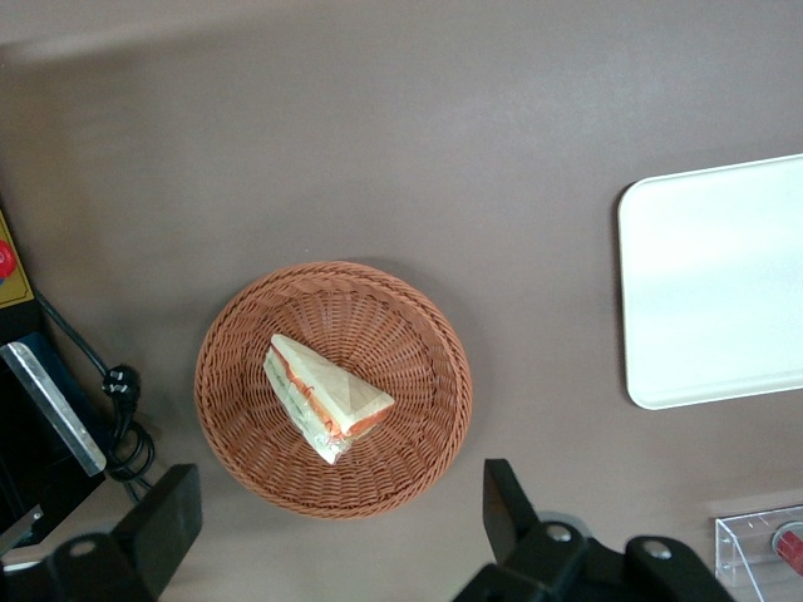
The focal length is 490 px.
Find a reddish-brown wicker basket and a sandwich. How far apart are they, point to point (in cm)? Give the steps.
Reddish-brown wicker basket: pixel (366, 320), depth ≈ 52.9 cm
Sandwich: pixel (333, 406), depth ≈ 45.2 cm
Gap across the image ≈ 8.2 cm
Depth gap = 52.9 - 45.2 = 7.7 cm
Total distance = sqrt(gap across the image^2 + depth gap^2) = sqrt(8.2^2 + 7.7^2) = 11.2 cm
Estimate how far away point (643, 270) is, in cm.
53.1
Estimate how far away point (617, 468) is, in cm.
59.5
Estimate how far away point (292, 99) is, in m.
0.492
